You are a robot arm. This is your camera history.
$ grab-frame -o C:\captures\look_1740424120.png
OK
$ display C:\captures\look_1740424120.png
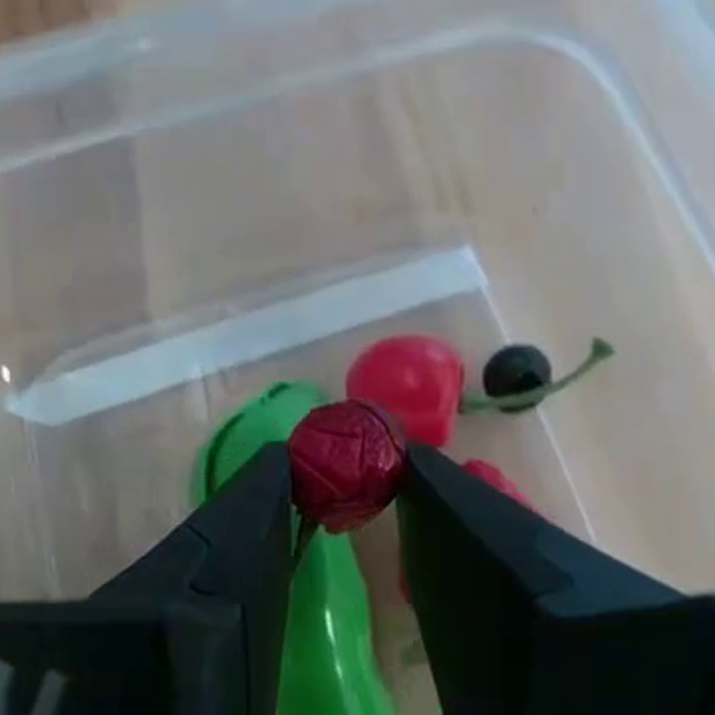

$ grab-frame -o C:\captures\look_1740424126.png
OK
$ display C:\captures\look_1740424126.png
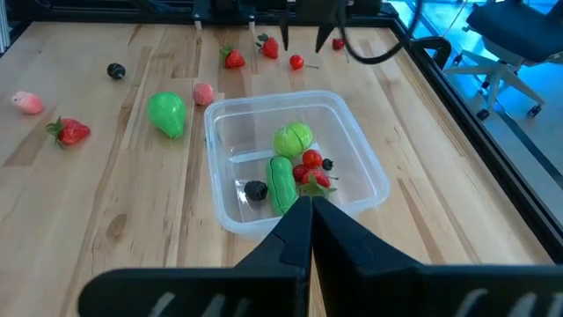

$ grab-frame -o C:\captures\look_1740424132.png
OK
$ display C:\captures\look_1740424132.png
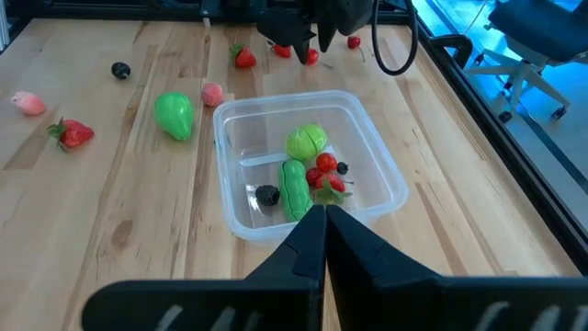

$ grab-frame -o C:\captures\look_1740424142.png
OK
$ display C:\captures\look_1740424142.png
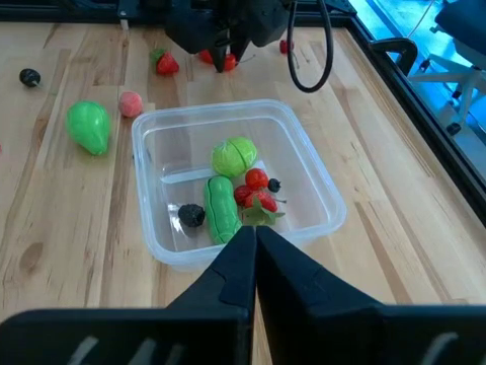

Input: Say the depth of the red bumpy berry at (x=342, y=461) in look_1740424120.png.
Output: It's roughly 94 millimetres from the lens.
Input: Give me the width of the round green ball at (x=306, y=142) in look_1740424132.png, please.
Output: 53 millimetres, roughly.
